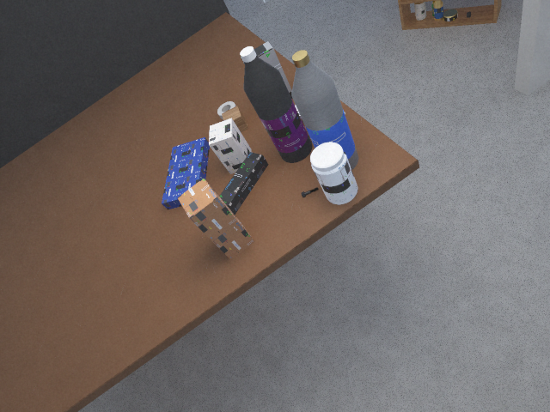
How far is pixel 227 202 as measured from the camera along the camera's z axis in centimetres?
98.9

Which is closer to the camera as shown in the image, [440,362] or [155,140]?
[155,140]

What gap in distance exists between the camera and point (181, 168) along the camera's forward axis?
1.15 meters

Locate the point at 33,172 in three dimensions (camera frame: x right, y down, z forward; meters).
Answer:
(-0.915, -0.125, 1.521)

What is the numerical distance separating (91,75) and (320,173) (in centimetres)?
120.1

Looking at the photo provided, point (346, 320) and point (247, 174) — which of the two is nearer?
point (247, 174)

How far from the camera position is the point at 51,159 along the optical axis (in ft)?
5.01

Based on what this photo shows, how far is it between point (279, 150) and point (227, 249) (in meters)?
0.29

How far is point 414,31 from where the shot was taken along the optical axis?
2.63 m

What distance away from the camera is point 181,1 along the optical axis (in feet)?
5.15

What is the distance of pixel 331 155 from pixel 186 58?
1.00 metres

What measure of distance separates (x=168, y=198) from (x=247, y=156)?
0.25 meters

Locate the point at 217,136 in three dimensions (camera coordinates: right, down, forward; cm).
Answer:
(-14.4, -17.7, 101.6)

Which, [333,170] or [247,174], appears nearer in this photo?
[333,170]

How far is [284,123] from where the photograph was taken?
3.055ft

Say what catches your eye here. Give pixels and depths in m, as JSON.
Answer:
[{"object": "bottle", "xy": [320, 106], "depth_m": 0.793}]

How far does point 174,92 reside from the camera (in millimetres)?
1462

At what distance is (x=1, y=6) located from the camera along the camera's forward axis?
4.364ft
